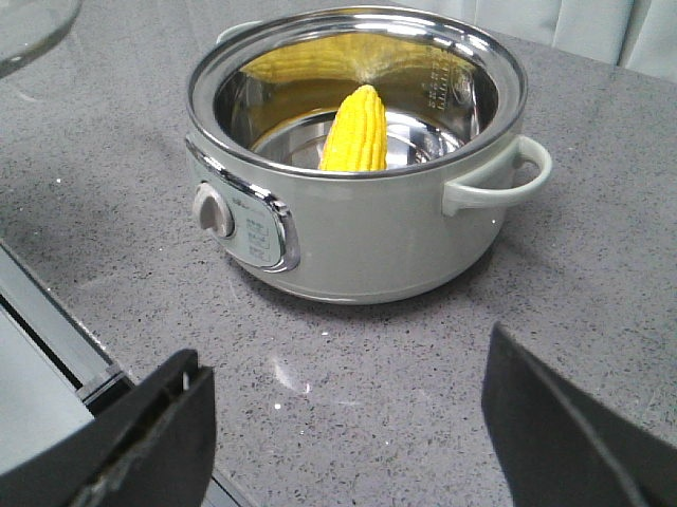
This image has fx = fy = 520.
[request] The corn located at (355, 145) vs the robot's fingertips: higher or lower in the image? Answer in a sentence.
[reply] The corn located at (355, 145) is higher in the image.
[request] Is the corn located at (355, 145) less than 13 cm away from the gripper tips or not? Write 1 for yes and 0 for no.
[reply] 0
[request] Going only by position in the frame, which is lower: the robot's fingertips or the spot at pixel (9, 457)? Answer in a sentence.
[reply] In the frame, the spot at pixel (9, 457) appears lower than the robot's fingertips.
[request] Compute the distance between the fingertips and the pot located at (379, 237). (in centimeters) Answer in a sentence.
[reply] Distance is 21.0 cm.
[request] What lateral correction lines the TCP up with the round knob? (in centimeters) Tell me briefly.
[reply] About 8.9 cm to the left.
